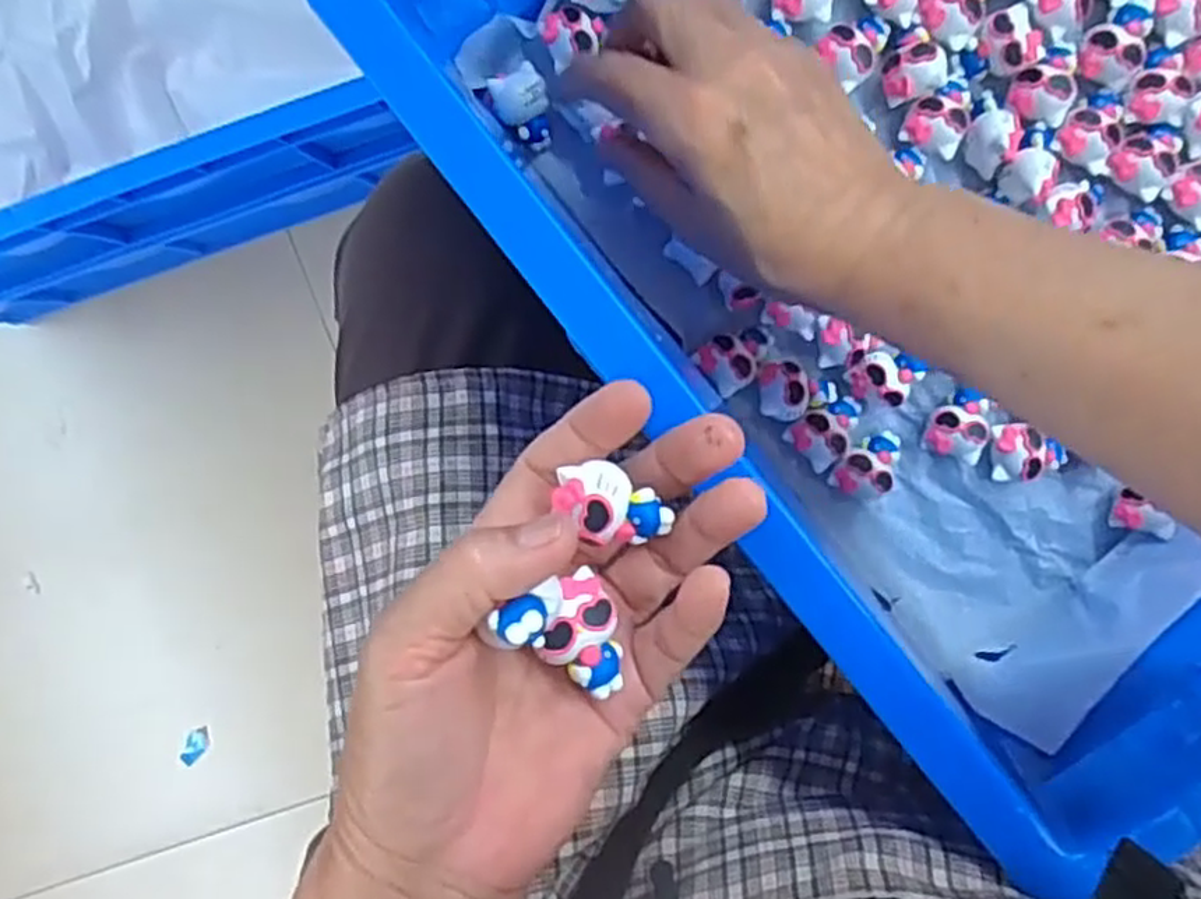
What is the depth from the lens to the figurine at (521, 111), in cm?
39.9
